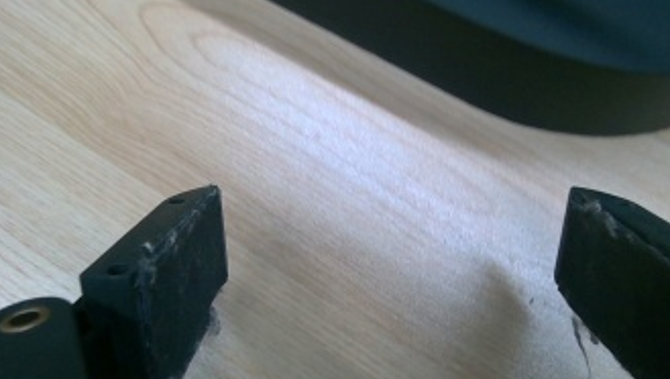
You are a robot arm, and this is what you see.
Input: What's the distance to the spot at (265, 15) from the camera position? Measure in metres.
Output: About 0.144 metres
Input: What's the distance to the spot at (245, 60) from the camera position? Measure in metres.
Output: About 0.137 metres
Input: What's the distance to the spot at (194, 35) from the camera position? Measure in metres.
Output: About 0.140 metres
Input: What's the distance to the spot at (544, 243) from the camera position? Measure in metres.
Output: About 0.114 metres
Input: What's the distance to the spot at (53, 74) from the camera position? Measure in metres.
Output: About 0.134 metres
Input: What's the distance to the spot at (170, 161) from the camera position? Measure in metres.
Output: About 0.123 metres
